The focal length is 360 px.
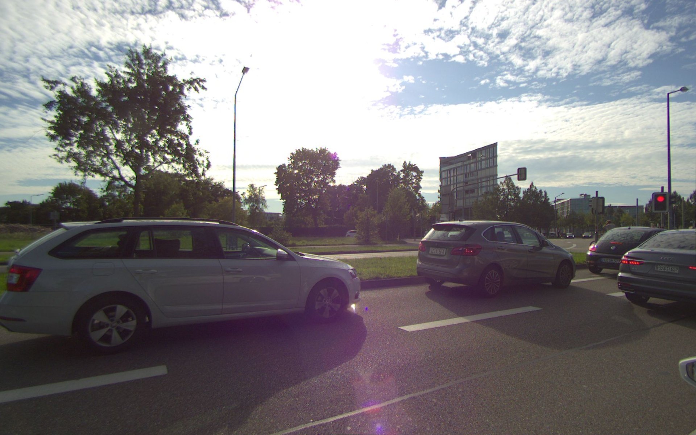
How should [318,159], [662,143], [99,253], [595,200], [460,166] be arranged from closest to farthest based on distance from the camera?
[99,253] → [595,200] → [662,143] → [460,166] → [318,159]

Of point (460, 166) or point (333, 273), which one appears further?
point (460, 166)

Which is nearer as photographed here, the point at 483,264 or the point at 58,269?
the point at 58,269

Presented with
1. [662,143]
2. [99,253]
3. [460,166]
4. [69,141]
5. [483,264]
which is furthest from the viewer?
[460,166]

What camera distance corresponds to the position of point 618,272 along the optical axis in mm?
6646

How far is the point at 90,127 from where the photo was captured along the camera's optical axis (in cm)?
1935

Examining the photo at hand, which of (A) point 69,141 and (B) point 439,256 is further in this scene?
(A) point 69,141

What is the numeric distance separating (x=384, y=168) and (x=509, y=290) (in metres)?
71.1

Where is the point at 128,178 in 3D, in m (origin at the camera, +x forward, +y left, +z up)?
(20.98, 13.06, 2.35)

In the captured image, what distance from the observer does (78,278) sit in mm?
3787

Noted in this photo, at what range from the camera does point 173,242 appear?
477 cm

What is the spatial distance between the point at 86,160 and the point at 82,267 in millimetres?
19801

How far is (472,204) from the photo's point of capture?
73587 millimetres

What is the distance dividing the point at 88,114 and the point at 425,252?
59.4 feet

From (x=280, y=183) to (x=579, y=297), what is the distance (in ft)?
249

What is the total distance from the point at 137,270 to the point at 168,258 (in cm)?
34

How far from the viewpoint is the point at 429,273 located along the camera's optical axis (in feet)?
25.7

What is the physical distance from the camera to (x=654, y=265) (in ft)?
20.6

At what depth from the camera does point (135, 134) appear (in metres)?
20.4

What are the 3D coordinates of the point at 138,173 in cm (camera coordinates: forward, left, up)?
(1923, 1144, 242)

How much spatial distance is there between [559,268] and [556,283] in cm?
38

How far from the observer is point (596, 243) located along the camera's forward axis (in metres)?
11.1

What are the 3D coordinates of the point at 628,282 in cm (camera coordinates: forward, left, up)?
(649, -506, -110)
